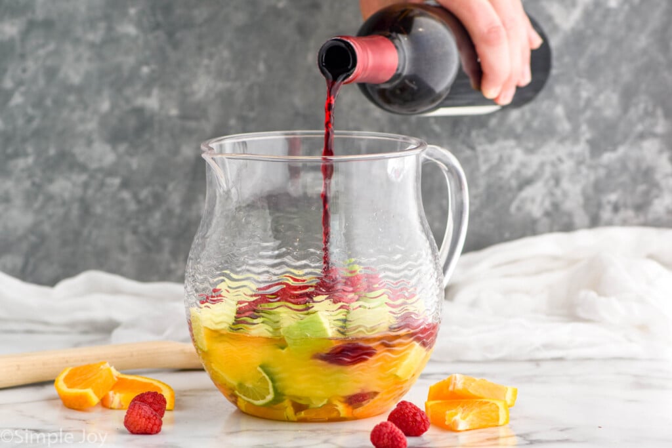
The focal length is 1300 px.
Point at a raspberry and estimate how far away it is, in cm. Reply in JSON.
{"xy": [409, 418], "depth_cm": 79.5}
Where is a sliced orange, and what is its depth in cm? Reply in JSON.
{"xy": [471, 389], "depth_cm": 83.5}
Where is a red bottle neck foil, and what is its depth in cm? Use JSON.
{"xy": [372, 59], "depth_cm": 86.0}
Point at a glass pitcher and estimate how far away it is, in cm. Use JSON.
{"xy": [319, 272], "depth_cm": 78.2}
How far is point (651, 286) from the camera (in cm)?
109.1
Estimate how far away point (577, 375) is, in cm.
94.2
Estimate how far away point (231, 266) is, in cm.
79.3
